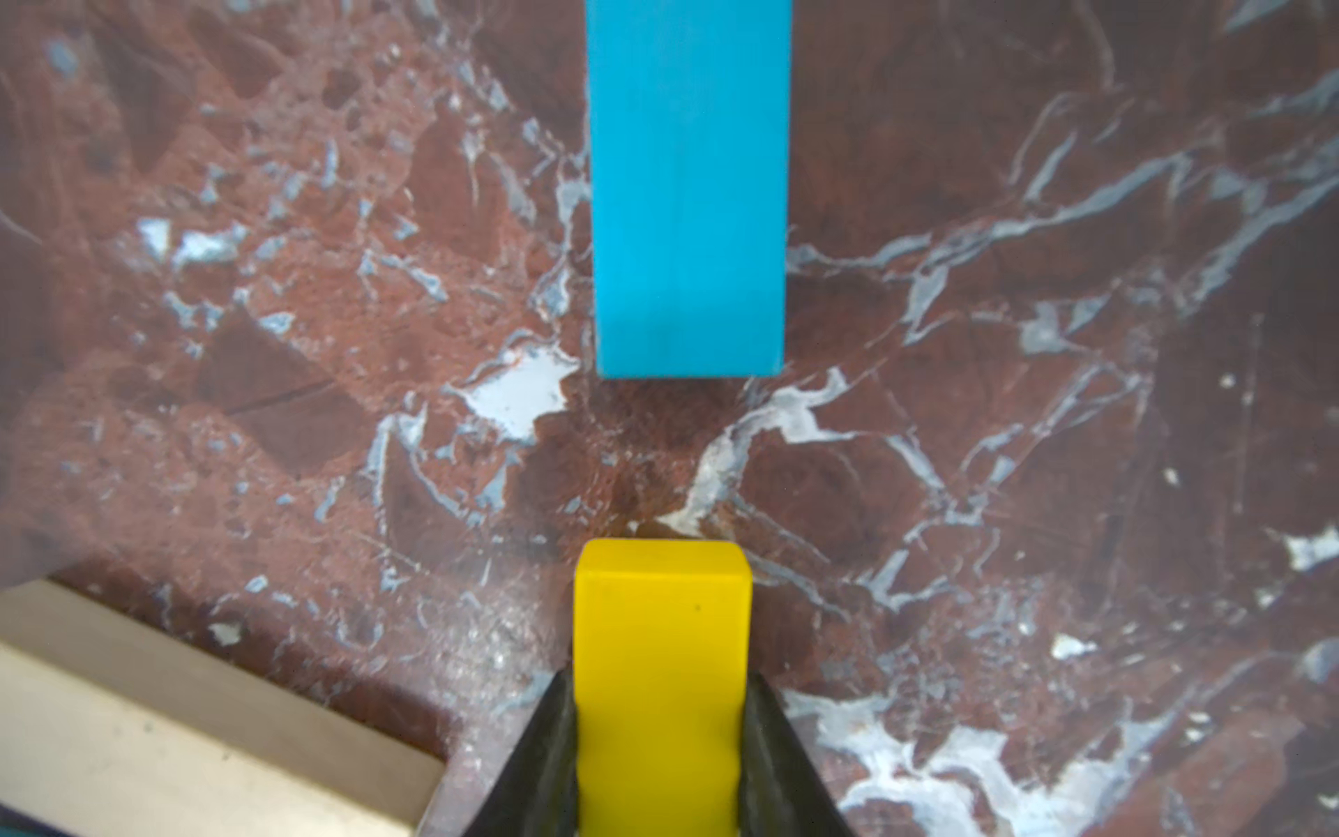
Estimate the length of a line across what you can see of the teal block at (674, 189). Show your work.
Physical size ≈ 2.9 cm
Opposite edges: (591, 189), (787, 189)
Apparent size = 787 - 591 = 196 px
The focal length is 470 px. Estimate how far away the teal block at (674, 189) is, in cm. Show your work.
Depth = focal length × physical size / apparent size = 470 × 2.9 / 196 = 7.0 cm
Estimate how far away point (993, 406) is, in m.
0.09
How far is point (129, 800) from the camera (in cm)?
8.6
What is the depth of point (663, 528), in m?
0.09
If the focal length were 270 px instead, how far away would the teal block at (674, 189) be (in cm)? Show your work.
Depth = focal length × physical size / apparent size = 270 × 2.9 / 196 = 4.0 cm
